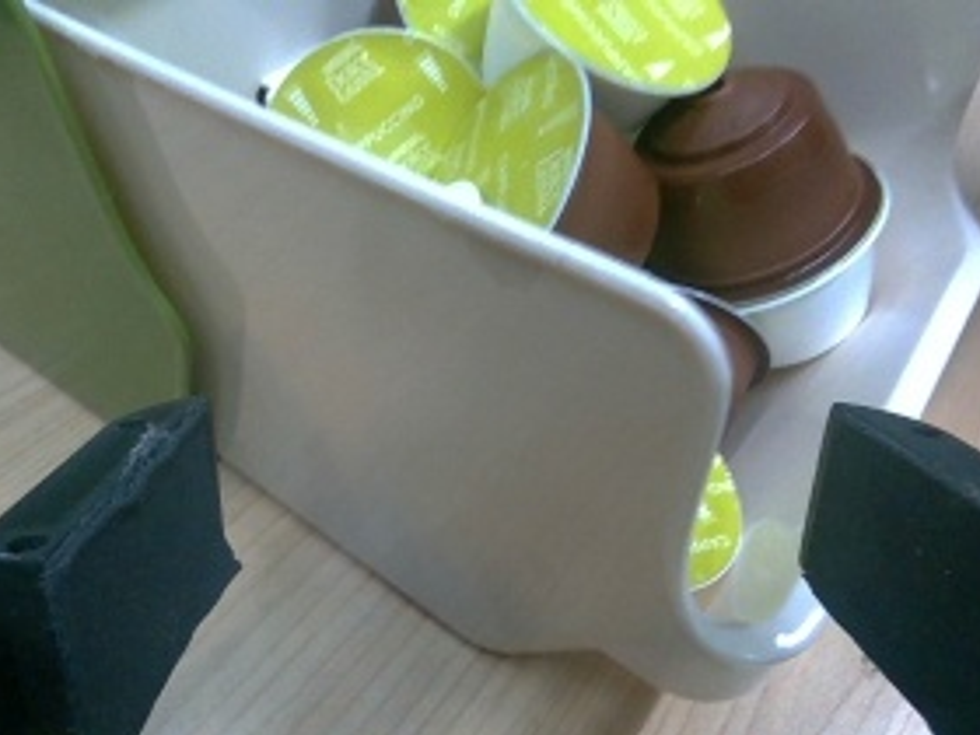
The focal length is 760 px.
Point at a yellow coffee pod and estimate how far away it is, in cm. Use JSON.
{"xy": [379, 89], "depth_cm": 15.7}
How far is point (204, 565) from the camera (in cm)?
9.8
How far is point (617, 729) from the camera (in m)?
0.15
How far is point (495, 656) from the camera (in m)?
0.17
